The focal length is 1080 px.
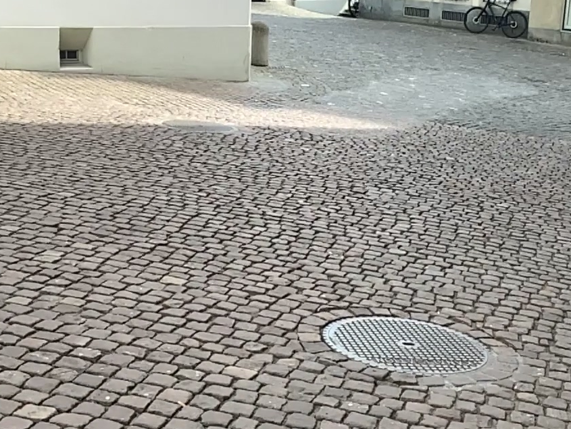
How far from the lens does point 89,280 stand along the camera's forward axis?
15.9ft

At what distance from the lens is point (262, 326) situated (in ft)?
14.7

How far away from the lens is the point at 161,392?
3720mm

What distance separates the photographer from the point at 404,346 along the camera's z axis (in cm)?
441
